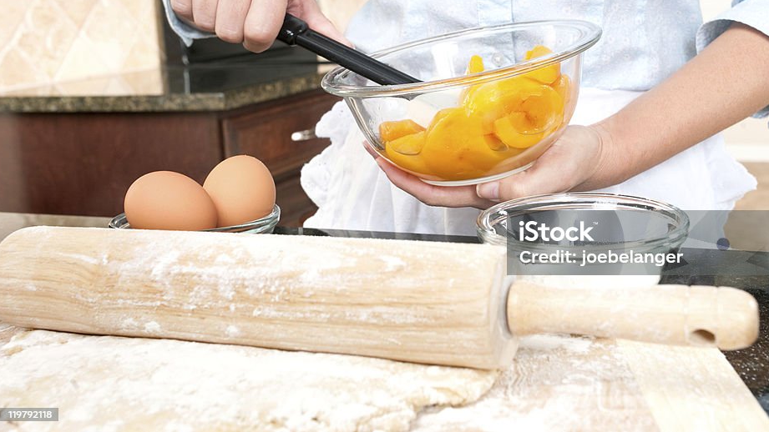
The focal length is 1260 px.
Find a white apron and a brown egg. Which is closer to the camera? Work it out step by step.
White apron: pixel (406, 213), depth: about 92.6 cm
Brown egg: pixel (169, 203), depth: about 77.8 cm
Comparison: 77.8 < 92.6
Closer to the camera: brown egg
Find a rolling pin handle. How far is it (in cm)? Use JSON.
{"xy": [638, 314], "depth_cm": 61.0}
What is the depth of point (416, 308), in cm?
64.3
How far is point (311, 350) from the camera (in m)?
0.667
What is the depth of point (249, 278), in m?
0.674
